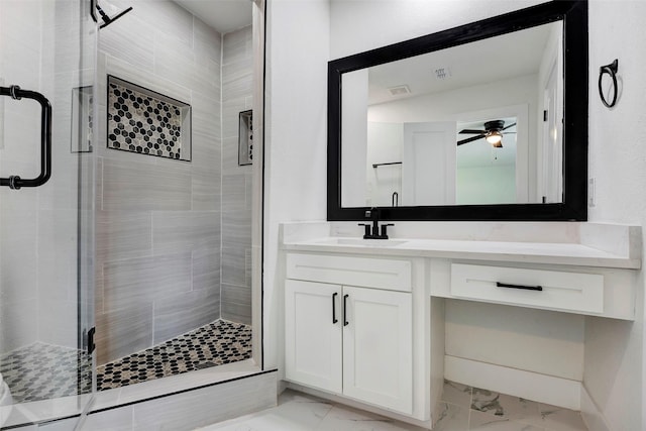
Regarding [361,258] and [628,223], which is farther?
[361,258]

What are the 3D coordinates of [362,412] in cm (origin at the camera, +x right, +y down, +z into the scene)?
(21, 102, 162)

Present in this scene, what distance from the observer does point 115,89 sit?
1988mm

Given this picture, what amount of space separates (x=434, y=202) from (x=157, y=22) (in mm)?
2277

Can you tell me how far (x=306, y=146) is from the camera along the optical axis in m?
2.02

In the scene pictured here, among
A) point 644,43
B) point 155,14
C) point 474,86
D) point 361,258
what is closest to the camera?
point 644,43

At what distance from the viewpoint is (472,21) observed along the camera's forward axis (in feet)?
5.92

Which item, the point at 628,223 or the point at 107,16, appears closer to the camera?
the point at 628,223

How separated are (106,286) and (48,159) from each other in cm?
97

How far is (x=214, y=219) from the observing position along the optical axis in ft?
8.74

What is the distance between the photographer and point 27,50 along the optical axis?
129 centimetres

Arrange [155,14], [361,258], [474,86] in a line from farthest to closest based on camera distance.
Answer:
[155,14] > [474,86] > [361,258]

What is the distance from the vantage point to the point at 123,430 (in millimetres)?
1314

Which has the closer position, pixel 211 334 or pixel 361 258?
pixel 361 258

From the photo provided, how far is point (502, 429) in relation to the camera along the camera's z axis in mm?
1462

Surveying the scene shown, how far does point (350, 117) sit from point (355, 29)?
0.61m

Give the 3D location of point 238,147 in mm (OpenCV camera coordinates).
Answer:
(-714, -573, 2633)

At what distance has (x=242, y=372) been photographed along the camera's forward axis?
1626 millimetres

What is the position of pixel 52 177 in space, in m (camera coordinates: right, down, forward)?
(-1.12, -0.16, 1.29)

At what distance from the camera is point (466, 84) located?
185 centimetres

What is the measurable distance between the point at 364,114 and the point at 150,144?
151cm

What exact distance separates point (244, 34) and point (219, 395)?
2.66 metres

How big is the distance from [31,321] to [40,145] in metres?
0.75
